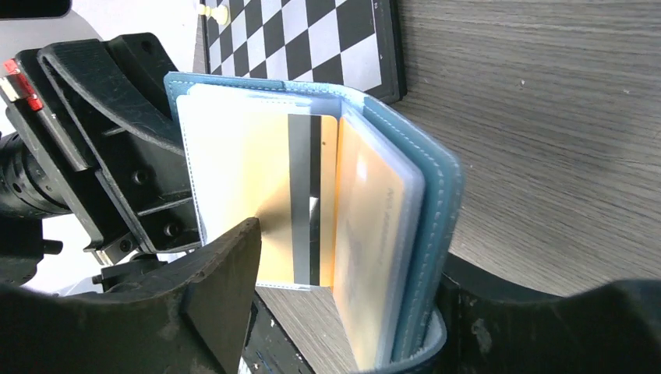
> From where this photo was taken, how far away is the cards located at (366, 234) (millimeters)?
Around 101 mm
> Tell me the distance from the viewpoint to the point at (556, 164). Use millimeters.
Around 170 mm
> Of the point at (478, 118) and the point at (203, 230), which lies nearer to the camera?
The point at (203, 230)
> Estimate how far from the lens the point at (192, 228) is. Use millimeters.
Around 170 mm
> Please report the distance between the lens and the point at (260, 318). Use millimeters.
Around 415 mm
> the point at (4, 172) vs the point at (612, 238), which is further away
The point at (4, 172)
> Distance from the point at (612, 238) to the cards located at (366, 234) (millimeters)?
Around 130 mm
